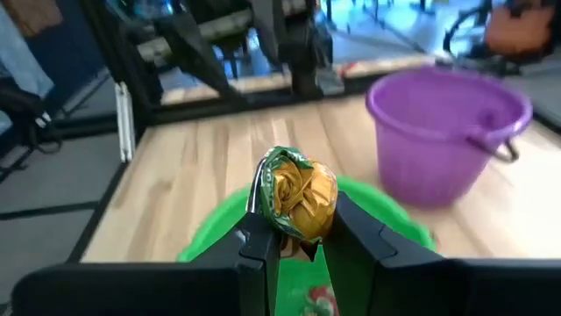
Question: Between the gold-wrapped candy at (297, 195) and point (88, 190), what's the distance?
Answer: around 212.1cm

